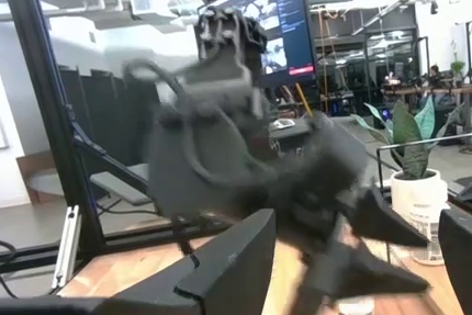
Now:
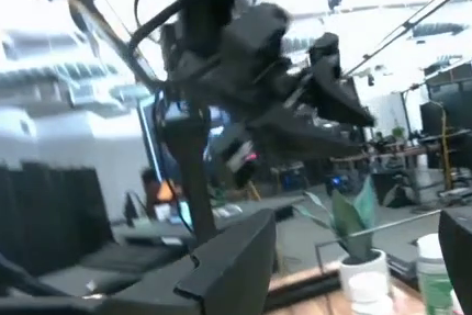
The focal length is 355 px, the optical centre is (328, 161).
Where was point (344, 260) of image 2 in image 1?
[397, 176]
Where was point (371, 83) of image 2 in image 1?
[434, 12]
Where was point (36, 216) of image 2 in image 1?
[106, 121]
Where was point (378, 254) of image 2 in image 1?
[433, 173]
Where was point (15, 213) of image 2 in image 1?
[89, 117]
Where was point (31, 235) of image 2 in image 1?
[102, 138]
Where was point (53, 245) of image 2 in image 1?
[120, 149]
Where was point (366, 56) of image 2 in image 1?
out of view
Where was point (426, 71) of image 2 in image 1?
out of view
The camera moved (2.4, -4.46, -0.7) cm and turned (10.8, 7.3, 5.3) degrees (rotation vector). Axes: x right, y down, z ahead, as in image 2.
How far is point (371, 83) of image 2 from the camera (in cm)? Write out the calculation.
In image 1: (434, 12)
Lens distortion: small
Corrected for the turn = (434, 12) rotated by (-10.8, -7.3, -5.3) degrees = (372, 82)
Disparity in x = 372 - 371 = 1 px, too small to triangulate
Estimated depth ≈ 522.1 cm
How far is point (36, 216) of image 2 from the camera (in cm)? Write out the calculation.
In image 1: (106, 121)
Lens distortion: small
Corrected for the turn = (106, 121) rotated by (-10.8, -7.3, -5.3) degrees = (37, 213)
Disparity in y = 213 - 216 = -3 px, too small to triangulate
Estimated depth ≈ 343.2 cm
